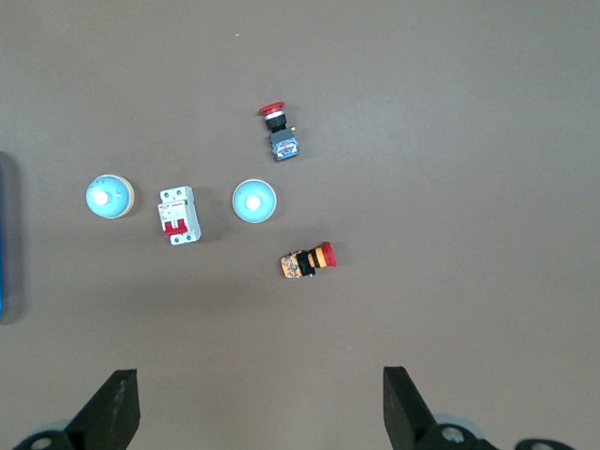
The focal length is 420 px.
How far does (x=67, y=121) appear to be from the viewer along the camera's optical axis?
0.592m

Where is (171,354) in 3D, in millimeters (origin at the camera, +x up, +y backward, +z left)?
(-203, -645, 201)

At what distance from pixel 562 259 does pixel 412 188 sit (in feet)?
0.857

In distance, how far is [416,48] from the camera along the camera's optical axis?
23.49 inches

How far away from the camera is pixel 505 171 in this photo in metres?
0.625

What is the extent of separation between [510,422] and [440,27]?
62.4cm

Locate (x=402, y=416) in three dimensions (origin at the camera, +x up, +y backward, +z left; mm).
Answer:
(-57, -125, -31)

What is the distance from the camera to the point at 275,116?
22.65 inches

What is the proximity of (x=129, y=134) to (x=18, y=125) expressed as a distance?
0.533 ft

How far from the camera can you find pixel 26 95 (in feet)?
1.919

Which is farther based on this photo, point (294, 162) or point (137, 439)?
point (137, 439)

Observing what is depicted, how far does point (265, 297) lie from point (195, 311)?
11.0 centimetres

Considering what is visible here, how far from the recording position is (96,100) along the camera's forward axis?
1.936ft

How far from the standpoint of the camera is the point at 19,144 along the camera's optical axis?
0.594m

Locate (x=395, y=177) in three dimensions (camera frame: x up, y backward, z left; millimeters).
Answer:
(71, -620, -141)

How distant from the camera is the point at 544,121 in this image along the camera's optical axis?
24.28 inches

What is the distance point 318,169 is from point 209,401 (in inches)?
15.85

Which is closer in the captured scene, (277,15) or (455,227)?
(277,15)

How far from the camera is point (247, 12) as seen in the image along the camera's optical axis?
582 mm

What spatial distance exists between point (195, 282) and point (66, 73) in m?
0.356

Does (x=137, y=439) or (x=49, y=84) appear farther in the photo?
(x=137, y=439)
